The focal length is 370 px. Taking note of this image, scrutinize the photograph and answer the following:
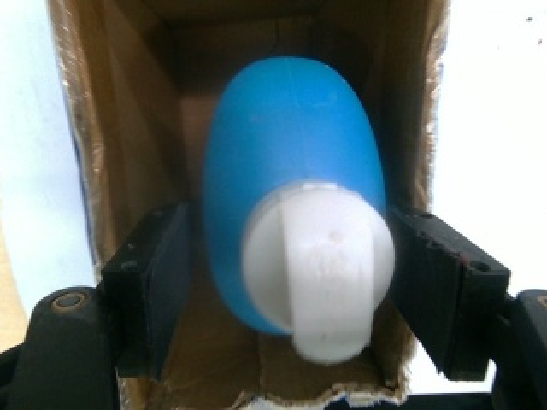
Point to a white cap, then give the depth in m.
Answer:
(318, 257), 0.061 m

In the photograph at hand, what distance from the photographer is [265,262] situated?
6.3 cm

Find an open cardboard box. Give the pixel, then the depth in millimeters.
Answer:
[115, 135], 116 millimeters

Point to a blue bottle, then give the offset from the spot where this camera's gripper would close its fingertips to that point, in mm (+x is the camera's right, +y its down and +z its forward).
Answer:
[289,146], offset (1, -19, -38)

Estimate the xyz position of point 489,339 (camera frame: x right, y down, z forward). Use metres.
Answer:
(0.041, 0.026, 0.073)

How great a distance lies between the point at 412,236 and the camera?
8.3 cm

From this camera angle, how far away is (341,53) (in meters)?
0.176

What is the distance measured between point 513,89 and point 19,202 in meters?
0.369

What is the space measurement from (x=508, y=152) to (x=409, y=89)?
0.215 m

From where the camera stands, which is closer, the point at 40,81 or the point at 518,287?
the point at 40,81

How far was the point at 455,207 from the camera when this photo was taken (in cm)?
28.6

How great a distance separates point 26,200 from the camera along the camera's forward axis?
10.57 inches

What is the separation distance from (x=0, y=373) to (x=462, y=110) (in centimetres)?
29.1

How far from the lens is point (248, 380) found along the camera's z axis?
0.434 ft

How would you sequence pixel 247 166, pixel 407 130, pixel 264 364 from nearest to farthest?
pixel 247 166
pixel 407 130
pixel 264 364

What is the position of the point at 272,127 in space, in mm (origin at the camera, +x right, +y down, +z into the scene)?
(0, -16, 78)

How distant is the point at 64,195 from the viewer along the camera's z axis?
0.268 m

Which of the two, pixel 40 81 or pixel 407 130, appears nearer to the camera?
pixel 407 130

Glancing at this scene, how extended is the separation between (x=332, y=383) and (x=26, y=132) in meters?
0.263

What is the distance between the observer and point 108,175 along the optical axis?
108mm
